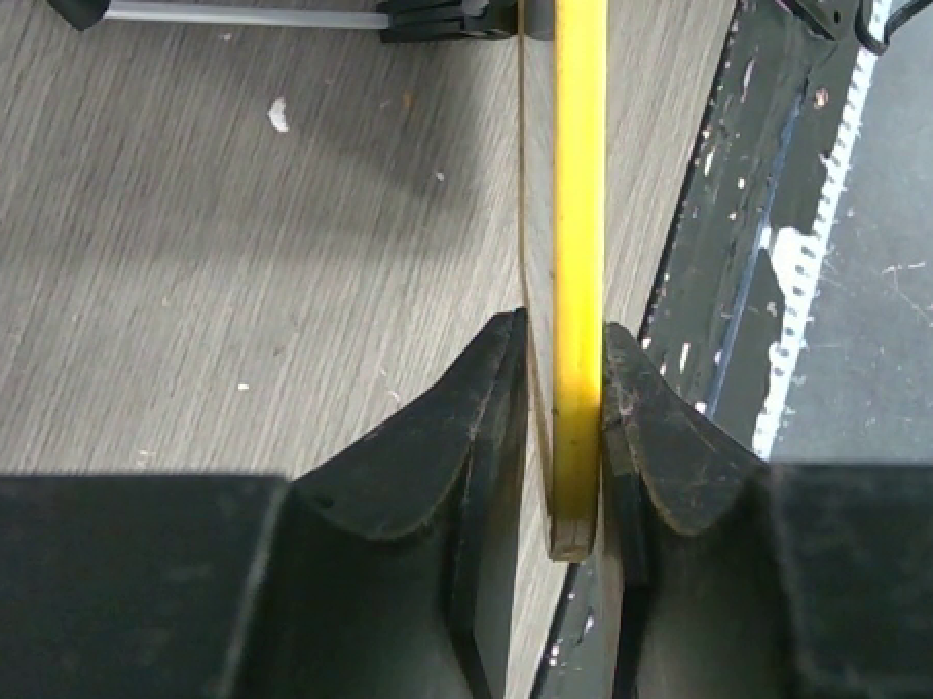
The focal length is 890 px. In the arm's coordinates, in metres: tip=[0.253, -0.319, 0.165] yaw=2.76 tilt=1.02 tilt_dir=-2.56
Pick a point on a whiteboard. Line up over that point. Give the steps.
Whiteboard: at (580, 38)
Going straight down, the gripper lands at: (211, 252)
Error right in the image: about -0.028 m, after correcting for the viewing angle (in raw pixels, the point is right of the landing spot)
Error up in the image: about 0.044 m
Image right, in the arm's axes = (cos(yaw), sin(yaw)) = (cos(2.76), sin(2.76)) = (-0.928, 0.372)
Image up, in the arm's axes = (-sin(yaw), cos(yaw)) = (-0.372, -0.928)
Move = error right * image right + error up * image up = -0.028 * (-0.928, 0.372) + 0.044 * (-0.372, -0.928) = (0.010, -0.051) m
Target = tip + move = (0.253, -0.319) + (0.010, -0.051) = (0.263, -0.370) m
Length of the move = sqrt(0.010^2 + (-0.051)^2) = 0.052 m
Already lined up (within 0.02 m)? 0.052 >= 0.02, so no
